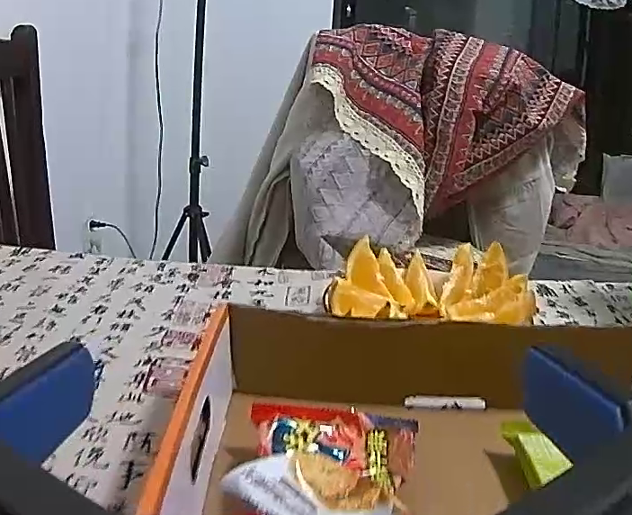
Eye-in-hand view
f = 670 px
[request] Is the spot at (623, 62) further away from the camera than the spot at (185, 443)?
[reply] Yep
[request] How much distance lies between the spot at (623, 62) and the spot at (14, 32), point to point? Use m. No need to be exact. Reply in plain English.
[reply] They're about 2.99 meters apart.
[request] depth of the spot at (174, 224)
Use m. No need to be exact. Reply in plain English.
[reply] The spot at (174, 224) sits about 1.88 meters away.
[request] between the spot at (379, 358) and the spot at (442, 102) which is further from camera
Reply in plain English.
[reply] The spot at (442, 102) is deeper.
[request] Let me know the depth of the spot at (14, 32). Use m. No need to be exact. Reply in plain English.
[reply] Its depth is about 1.04 meters.
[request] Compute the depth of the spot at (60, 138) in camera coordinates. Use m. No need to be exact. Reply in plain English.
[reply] It's 1.38 meters away.
